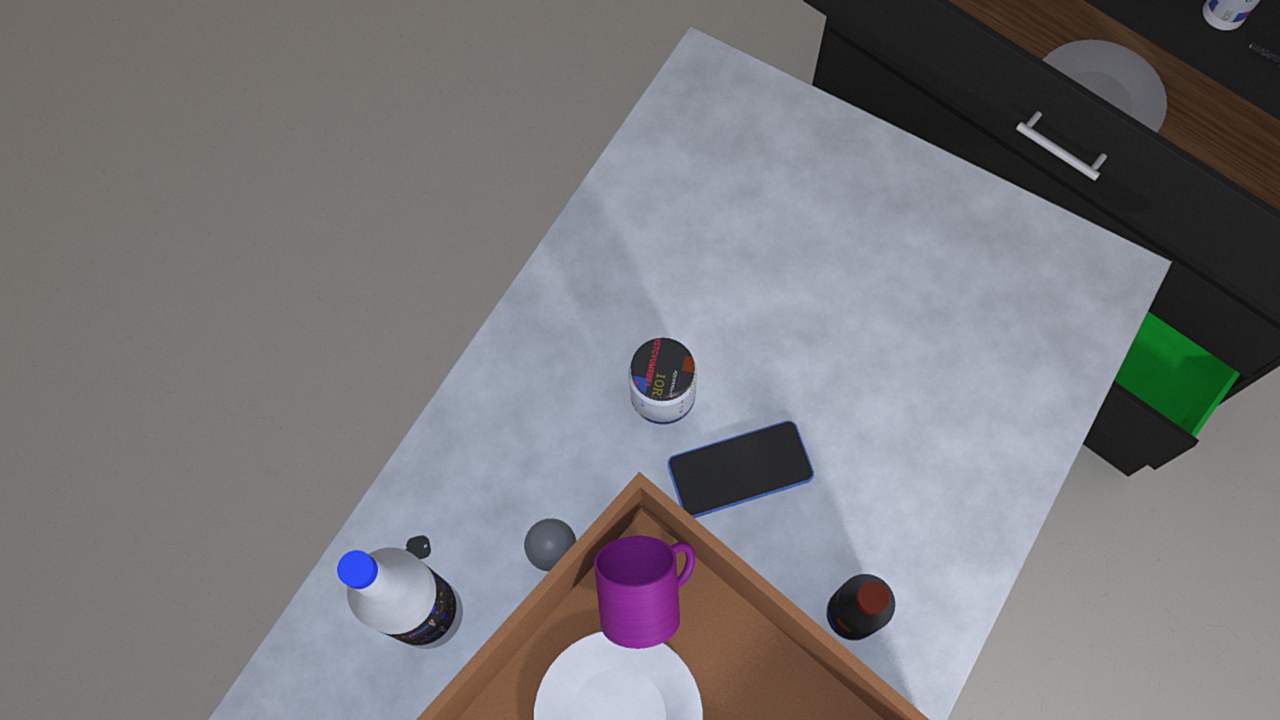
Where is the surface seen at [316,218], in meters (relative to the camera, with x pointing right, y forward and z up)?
(-0.649, 2.244, 0.284)

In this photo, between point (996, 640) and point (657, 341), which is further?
point (996, 640)

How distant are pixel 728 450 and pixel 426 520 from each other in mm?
346

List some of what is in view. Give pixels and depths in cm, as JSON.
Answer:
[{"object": "bottle", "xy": [860, 607], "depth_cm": 108.4}, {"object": "ball", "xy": [548, 543], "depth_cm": 117.7}]

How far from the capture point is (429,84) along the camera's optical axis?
234.4cm

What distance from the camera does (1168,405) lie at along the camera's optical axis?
188.5cm

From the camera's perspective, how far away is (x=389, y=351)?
214.4 centimetres

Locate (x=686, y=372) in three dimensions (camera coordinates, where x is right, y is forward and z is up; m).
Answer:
(0.050, 1.194, -0.013)

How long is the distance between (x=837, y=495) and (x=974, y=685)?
2.817 feet

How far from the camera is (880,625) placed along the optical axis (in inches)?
43.47

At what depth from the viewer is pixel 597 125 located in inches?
90.62

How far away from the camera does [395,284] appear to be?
86.28 inches

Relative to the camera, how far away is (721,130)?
1404 mm

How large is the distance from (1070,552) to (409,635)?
4.405 ft

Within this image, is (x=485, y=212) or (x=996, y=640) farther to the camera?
(x=485, y=212)

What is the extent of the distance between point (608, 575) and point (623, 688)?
4.70 inches

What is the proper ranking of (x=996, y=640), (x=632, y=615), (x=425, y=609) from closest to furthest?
(x=425, y=609) < (x=632, y=615) < (x=996, y=640)

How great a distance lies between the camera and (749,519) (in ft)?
4.06
